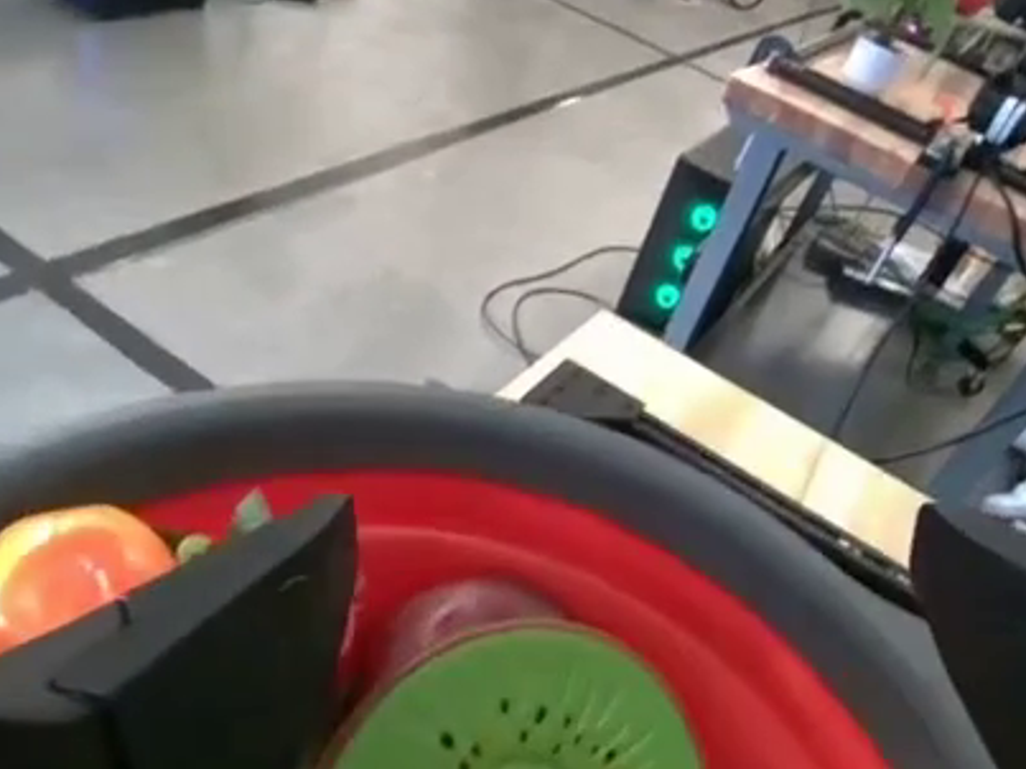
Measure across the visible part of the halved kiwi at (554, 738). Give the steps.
Real size: about 4.5 cm
Edges: (334, 738), (693, 738)
Size in the image = 693 - 334 = 359 px
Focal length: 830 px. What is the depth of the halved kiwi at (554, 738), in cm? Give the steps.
Depth = focal length * real size / size in the image = 830 * 4.5 / 359 = 10.4 cm
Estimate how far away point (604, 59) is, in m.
3.945
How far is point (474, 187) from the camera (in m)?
2.586
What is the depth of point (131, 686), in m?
0.061
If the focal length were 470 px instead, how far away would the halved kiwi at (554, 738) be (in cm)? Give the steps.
Depth = focal length * real size / size in the image = 470 * 4.5 / 359 = 5.9 cm
